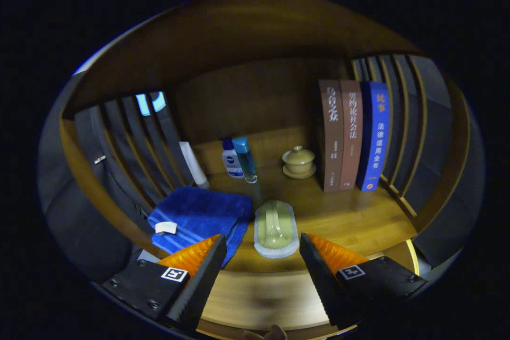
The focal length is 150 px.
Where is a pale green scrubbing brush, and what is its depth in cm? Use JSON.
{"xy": [276, 229], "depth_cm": 21.7}
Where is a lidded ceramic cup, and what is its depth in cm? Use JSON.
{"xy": [298, 162], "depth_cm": 35.5}
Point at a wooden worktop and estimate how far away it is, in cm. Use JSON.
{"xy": [359, 221], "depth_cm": 23.7}
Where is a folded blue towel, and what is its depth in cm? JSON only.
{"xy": [201, 217], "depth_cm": 24.8}
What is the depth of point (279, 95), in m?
0.342
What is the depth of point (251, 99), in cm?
35.4
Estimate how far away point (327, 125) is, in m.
0.237
